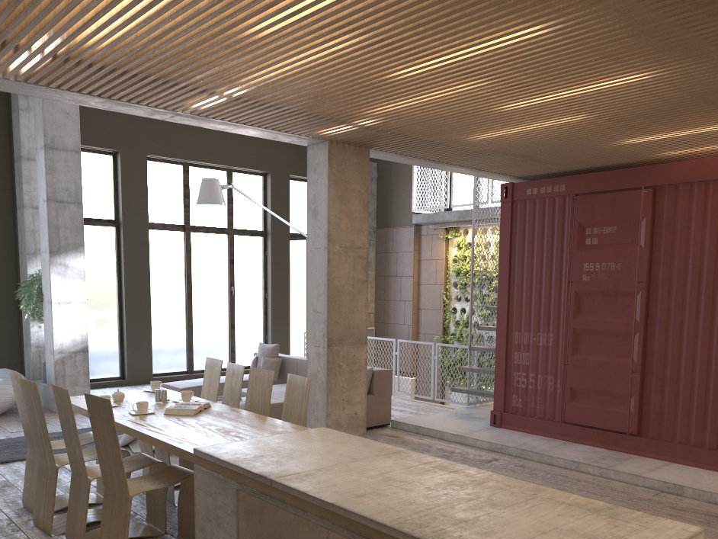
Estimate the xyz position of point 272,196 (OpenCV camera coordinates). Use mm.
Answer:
(-1838, -1521, 14587)

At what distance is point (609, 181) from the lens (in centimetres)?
753

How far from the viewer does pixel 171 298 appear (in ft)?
43.3

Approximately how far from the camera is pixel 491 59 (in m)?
4.23

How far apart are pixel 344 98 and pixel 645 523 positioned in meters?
3.60

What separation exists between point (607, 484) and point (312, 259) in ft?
12.0

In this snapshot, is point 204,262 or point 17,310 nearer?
point 17,310

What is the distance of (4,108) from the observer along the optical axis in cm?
1095

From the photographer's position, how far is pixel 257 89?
16.0ft

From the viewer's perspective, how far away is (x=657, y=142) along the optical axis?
644cm

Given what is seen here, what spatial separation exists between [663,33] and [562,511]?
2609 millimetres

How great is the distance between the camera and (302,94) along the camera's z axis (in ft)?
16.6

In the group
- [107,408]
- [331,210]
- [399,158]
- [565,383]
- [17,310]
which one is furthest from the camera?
[17,310]

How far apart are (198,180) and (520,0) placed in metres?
11.0

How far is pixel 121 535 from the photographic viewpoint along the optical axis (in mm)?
4186

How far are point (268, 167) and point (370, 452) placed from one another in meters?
11.3

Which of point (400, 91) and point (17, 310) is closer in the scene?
point (400, 91)

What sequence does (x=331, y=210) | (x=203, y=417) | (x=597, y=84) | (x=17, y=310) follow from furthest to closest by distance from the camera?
1. (x=17, y=310)
2. (x=331, y=210)
3. (x=203, y=417)
4. (x=597, y=84)

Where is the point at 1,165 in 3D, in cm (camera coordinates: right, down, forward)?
(-562, -161, 1087)

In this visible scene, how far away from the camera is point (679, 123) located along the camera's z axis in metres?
5.72

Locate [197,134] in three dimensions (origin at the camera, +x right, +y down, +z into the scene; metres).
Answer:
(-3.12, -2.57, 13.48)

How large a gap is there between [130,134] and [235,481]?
1029 centimetres

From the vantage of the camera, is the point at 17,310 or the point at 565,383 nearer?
the point at 565,383
